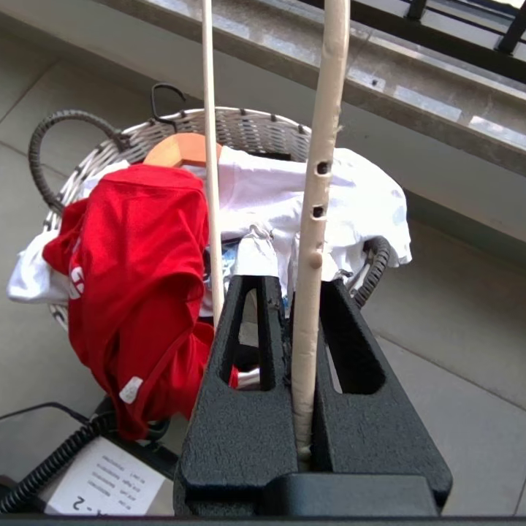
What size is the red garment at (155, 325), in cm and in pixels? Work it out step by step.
Real size ~ 25.2 cm
Edge pixels: (108, 175), (184, 415)
Apparent size = sqrt((184 - 108)**2 + (415 - 175)**2) = 252 px
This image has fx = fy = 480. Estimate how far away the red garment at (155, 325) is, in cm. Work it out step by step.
Distance = focal length * real size / apparent size = 480 * 25.2 / 252 = 48.0 cm
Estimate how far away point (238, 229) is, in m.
0.52
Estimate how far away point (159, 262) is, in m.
0.44
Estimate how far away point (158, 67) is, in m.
0.90
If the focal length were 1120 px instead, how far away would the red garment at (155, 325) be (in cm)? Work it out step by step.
Distance = focal length * real size / apparent size = 1120 * 25.2 / 252 = 112.0 cm
